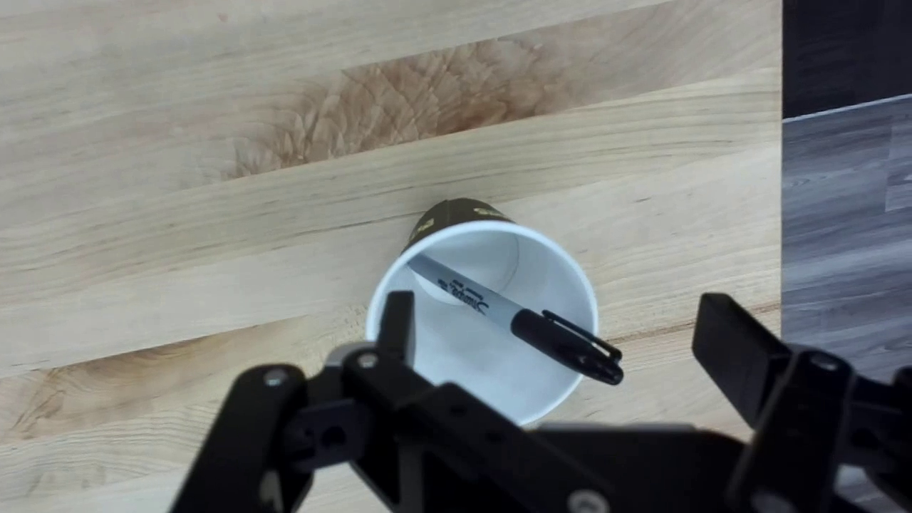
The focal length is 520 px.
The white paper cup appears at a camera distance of 0.261 m.
